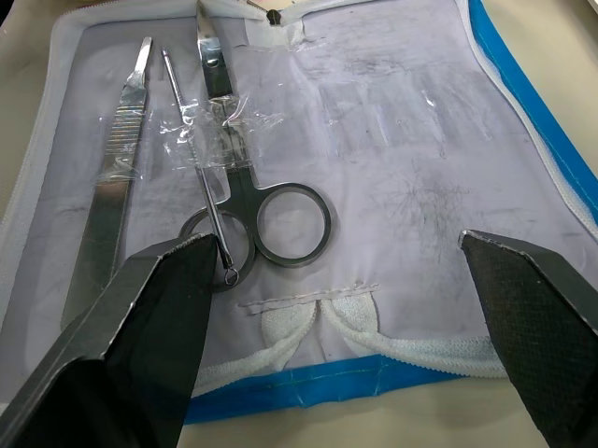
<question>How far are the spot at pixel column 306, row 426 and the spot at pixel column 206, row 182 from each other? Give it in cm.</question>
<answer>My estimate is 7.2 cm.</answer>
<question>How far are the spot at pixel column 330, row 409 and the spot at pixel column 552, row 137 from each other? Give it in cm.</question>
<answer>My estimate is 10.8 cm.</answer>
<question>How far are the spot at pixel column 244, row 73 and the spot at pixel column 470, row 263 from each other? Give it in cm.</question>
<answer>My estimate is 10.1 cm.</answer>
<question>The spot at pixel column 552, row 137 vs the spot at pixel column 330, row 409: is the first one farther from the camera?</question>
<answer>Yep.</answer>
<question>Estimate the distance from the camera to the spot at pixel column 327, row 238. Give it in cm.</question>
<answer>10.4 cm or so.</answer>
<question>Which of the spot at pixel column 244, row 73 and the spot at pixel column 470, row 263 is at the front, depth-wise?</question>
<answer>The spot at pixel column 470, row 263 is nearer the lens.</answer>
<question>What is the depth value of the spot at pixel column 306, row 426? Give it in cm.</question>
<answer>Around 8.4 cm.</answer>
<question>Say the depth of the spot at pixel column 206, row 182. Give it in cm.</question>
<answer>It's 11.2 cm away.</answer>
